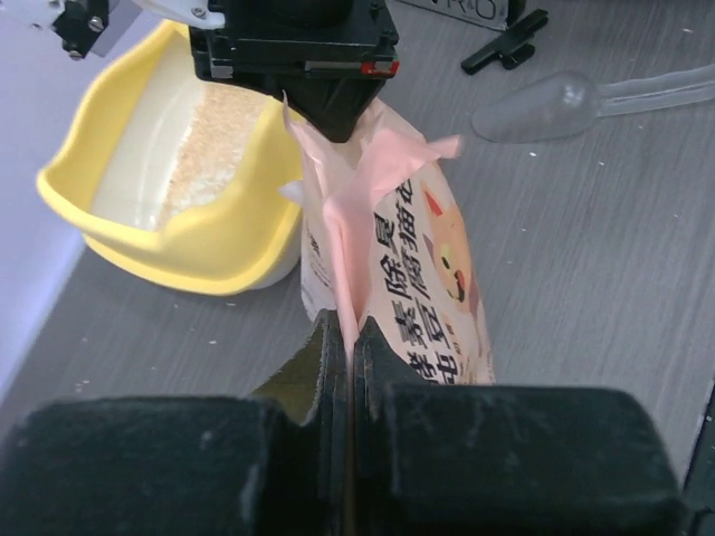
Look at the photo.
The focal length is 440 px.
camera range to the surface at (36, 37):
50.6 cm
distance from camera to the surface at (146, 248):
37.3 cm
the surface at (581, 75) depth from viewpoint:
40.5 cm
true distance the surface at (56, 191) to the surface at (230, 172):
19.2 cm
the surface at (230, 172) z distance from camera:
54.7 cm
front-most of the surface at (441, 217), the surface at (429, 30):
the surface at (441, 217)
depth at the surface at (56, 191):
41.2 cm
